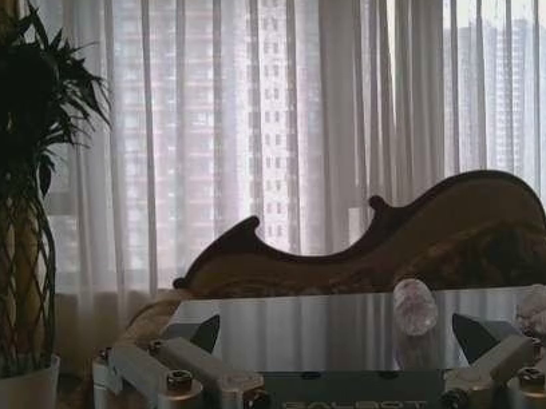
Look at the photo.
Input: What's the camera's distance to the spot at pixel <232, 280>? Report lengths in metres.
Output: 2.092
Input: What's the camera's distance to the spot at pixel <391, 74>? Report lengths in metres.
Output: 2.874
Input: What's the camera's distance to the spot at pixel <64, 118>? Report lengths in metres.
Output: 2.202
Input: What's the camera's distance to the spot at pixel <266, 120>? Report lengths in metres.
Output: 2.833
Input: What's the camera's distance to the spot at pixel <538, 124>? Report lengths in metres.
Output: 2.917
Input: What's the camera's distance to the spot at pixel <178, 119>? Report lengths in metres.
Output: 2.805
